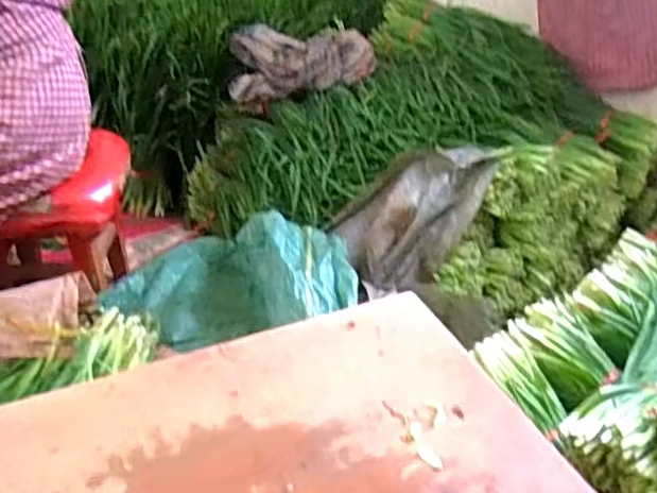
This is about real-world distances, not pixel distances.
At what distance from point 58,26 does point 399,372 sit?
0.774 m

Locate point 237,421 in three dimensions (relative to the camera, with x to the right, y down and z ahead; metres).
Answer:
(-0.073, 0.139, 0.545)

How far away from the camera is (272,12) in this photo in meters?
1.502

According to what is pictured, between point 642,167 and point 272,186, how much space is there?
2.341 ft

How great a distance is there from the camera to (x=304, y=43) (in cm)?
138.9

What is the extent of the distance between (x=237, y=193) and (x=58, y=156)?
39.2 centimetres

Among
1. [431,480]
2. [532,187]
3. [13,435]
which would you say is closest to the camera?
[431,480]

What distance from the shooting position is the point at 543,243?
118.6cm

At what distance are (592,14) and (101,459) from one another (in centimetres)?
123.5

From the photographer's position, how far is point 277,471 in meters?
0.505

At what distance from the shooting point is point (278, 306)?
3.107 feet

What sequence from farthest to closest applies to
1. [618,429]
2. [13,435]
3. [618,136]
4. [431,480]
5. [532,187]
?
[618,136], [532,187], [618,429], [13,435], [431,480]

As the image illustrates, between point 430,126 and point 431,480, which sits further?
point 430,126

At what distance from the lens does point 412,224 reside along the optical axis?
1.113 m

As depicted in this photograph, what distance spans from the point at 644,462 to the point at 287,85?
99.9 cm

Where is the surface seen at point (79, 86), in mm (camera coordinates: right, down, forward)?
(-389, -249, 1070)

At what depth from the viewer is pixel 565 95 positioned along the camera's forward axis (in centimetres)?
138.3

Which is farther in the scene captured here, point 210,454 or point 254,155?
point 254,155

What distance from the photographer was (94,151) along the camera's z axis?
1185 millimetres

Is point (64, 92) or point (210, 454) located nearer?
point (210, 454)

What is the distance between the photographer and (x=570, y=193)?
3.968 ft

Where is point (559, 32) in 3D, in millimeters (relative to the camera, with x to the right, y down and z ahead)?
(477, -440, 1413)

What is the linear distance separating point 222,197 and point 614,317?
0.782 meters
